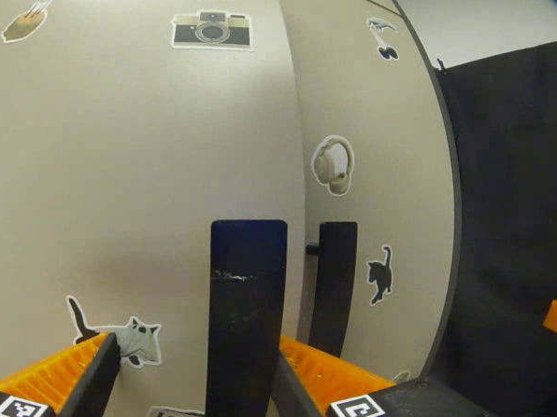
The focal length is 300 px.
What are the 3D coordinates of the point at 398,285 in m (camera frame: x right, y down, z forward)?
(0.115, 0.078, 0.252)

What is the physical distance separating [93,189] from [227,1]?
16.7cm

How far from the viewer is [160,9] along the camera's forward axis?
14.3cm

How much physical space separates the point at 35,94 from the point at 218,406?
20.8 cm

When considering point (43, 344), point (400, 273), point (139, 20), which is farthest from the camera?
point (400, 273)

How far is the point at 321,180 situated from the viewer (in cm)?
23.7

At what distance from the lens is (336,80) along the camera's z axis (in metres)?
0.260

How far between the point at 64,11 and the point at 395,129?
1.001 ft

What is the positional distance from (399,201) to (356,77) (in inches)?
5.49

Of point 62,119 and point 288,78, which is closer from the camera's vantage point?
point 62,119

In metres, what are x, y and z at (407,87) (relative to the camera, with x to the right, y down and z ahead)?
(0.156, -0.148, 0.292)

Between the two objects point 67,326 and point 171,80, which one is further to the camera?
point 171,80

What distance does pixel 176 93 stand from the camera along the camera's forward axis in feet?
0.454

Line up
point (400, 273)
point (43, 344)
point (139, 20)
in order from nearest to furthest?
1. point (43, 344)
2. point (139, 20)
3. point (400, 273)

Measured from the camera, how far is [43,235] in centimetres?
11.2

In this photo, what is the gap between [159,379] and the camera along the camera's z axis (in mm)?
119

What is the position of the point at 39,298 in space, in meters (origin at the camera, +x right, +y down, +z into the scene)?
(-0.115, 0.055, 0.108)

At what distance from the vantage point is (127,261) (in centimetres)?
12.3

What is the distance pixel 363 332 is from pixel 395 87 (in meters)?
0.274

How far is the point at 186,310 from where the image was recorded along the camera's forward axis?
12.8cm

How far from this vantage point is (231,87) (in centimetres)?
14.7

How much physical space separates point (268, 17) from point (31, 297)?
24.0 centimetres

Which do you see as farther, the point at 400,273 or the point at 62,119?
the point at 400,273
